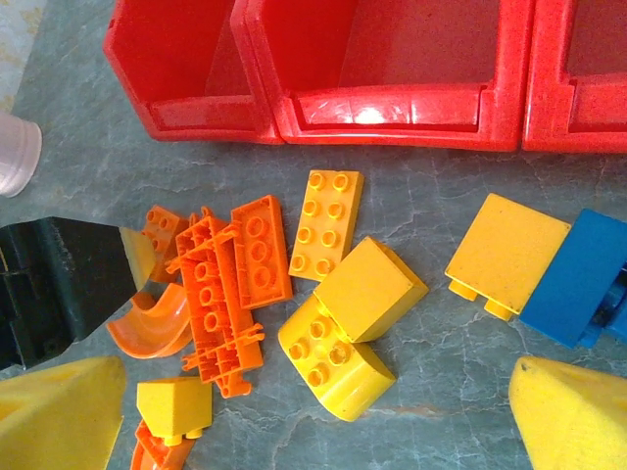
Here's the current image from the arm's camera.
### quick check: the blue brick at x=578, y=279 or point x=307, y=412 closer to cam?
the blue brick at x=578, y=279

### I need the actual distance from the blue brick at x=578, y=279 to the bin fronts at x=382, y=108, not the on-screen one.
10.6 centimetres

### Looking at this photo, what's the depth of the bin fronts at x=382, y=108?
17.8 centimetres

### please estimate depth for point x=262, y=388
22.4 centimetres

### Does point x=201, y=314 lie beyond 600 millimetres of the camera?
no

